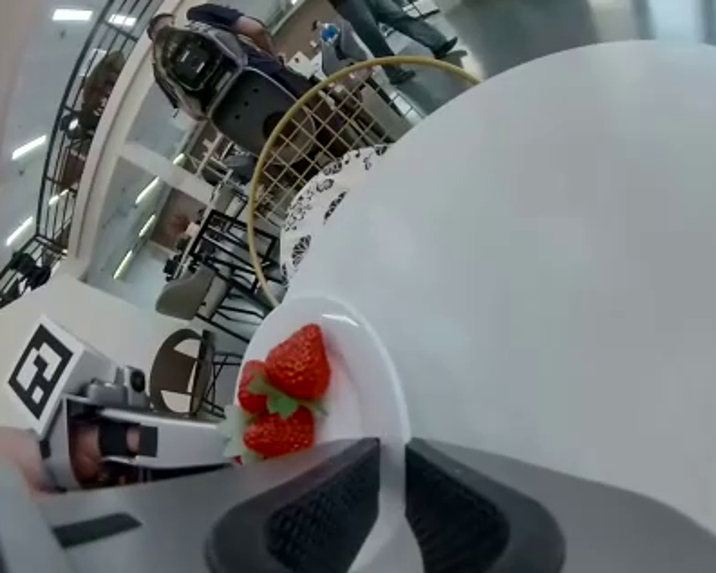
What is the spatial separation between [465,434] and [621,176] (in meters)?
0.178

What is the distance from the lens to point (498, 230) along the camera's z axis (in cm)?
16.7

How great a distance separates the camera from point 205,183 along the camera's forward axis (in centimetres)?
394.9

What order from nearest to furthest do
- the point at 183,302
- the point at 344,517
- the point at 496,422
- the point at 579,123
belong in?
the point at 344,517
the point at 496,422
the point at 579,123
the point at 183,302

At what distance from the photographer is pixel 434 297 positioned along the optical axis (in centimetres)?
18.2

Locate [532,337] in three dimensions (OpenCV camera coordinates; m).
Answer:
(0.090, 0.025, 0.123)

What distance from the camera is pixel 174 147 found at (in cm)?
374.1

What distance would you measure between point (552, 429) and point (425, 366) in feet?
0.271

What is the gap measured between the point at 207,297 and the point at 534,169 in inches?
82.97

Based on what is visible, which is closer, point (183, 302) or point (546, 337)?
point (546, 337)

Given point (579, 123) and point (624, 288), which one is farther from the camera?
point (579, 123)

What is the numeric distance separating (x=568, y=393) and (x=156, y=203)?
5.783 meters

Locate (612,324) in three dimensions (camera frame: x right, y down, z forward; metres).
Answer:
(0.118, 0.016, 0.096)

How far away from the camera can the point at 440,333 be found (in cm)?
16.6

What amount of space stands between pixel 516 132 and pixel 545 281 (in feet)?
0.454

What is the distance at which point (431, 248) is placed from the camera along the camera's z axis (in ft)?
0.668

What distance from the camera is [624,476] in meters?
0.065

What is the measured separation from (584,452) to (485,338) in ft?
0.257

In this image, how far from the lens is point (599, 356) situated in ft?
0.310

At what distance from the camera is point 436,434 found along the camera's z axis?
0.137m

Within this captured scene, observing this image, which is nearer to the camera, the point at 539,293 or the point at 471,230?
the point at 539,293

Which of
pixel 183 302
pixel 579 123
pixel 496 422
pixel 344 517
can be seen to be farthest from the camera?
pixel 183 302

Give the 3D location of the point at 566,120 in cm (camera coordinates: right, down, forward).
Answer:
(15.1, -13.0, 15.6)
